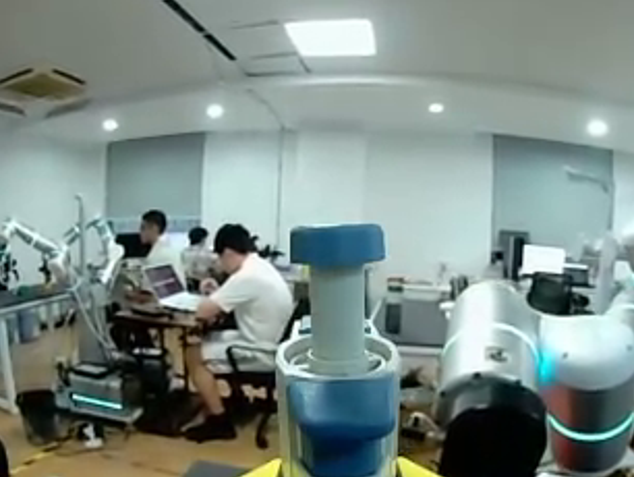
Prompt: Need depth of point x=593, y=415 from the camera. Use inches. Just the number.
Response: 13.3

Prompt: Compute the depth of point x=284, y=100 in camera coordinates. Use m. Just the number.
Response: 4.365

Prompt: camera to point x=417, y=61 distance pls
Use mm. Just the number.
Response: 3396

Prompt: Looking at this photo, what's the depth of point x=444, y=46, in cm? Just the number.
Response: 303.3

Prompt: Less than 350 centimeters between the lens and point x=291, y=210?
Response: no

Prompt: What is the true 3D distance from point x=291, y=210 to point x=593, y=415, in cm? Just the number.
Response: 513.0

